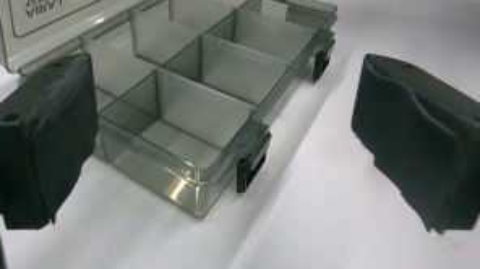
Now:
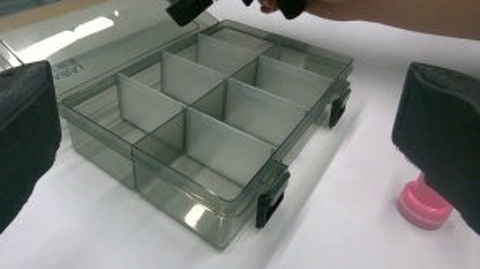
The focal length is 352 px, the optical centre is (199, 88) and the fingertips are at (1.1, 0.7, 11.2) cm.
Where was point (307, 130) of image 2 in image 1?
[289, 86]
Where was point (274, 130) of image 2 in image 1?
[254, 87]
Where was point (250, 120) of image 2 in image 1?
[228, 78]
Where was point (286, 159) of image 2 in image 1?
[266, 119]
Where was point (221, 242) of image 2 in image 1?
[200, 210]
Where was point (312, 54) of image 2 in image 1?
[293, 4]
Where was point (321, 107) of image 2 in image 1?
[304, 61]
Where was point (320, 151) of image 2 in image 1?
[304, 107]
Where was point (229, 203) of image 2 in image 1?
[205, 171]
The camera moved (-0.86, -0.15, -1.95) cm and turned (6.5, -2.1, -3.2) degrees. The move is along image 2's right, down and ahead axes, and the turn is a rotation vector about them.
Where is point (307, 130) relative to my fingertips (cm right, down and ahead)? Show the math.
Match in image 1: (289, 86)
Lens distortion: small
Corrected for the turn = (289, 86) rotated by (-6.5, 2.1, 3.2) degrees = (302, 132)
Parallax in x = 302 - 307 = -5 px, too small to triangulate
Depth: about 24.7 cm
Right of the camera = (x - centre x) * depth / focal length = (307 - 199) * 24.7 / 352 = 7.6 cm
Down from the camera = (y - centre y) * depth / focal length = (130 - 88) * 24.7 / 352 = 2.9 cm
Offset = (right, down, depth) - fingertips = (7.6, 2.9, 24.7) - (1.1, 0.7, 11.2) = (6.5, 2.2, 13.5) cm
Between the fingers? no
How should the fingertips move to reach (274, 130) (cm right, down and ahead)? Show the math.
Match in image 1: (254, 87)
Lens distortion: small
Corrected for the turn = (254, 87) rotated by (-6.5, 2.1, 3.2) degrees = (267, 131)
Parallax in x = 267 - 274 = -7 px, too small to triangulate
Depth: about 25.0 cm
Right of the camera = (x - centre x) * depth / focal length = (274 - 199) * 25.0 / 352 = 5.3 cm
Down from the camera = (y - centre y) * depth / focal length = (130 - 88) * 25.0 / 352 = 3.0 cm
Offset = (right, down, depth) - fingertips = (5.3, 3.0, 25.0) - (1.1, 0.7, 11.2) = (4.2, 2.3, 13.8) cm
Between the fingers? no
